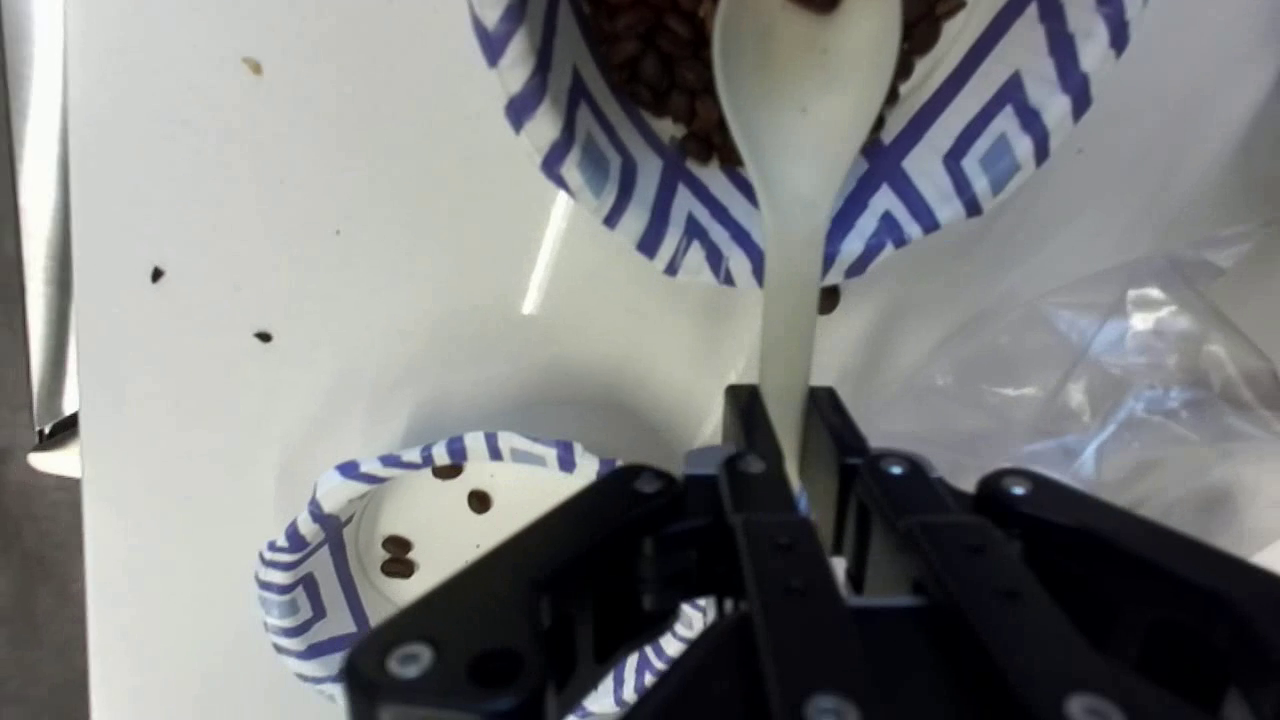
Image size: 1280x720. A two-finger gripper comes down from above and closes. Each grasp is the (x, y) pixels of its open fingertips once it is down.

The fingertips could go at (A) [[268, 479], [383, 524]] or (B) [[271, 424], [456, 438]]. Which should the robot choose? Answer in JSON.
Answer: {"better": "A", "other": "slips"}

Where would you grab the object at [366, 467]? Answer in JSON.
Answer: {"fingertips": [[288, 434], [402, 490]]}

